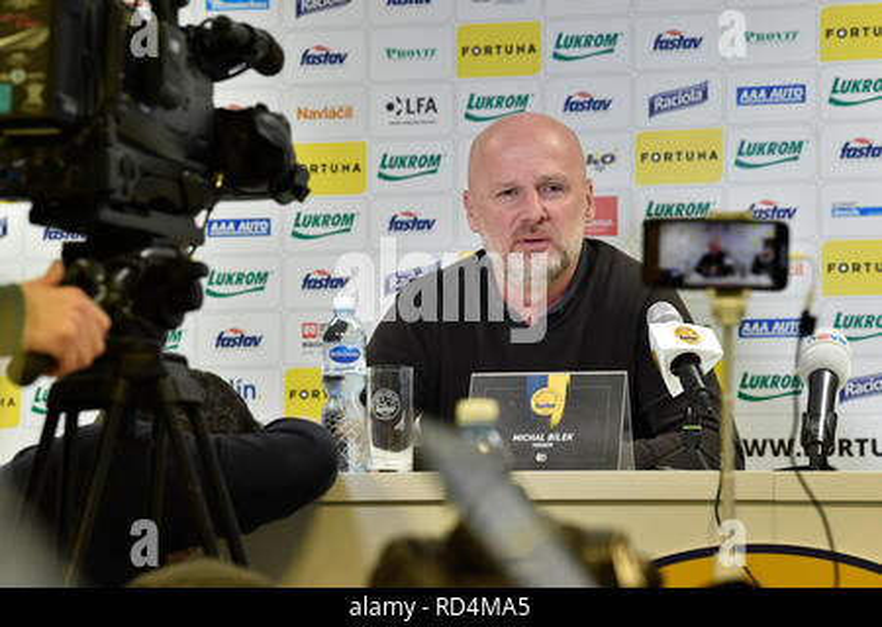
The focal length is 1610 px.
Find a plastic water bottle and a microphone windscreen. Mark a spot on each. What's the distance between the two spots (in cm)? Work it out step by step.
Plastic water bottle: pixel (345, 385), depth ≈ 235.6 cm
Microphone windscreen: pixel (826, 355), depth ≈ 214.8 cm
Gap across the image ≈ 65.7 cm
Depth gap = 235.6 - 214.8 = 20.8 cm
Total distance = √(gap across the image² + depth gap²) = √(65.7² + 20.8²) = 68.9 cm
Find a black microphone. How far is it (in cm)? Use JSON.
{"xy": [822, 392], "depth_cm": 212.9}
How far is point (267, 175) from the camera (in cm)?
175.3
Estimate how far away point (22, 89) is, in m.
1.472
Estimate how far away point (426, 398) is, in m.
3.142
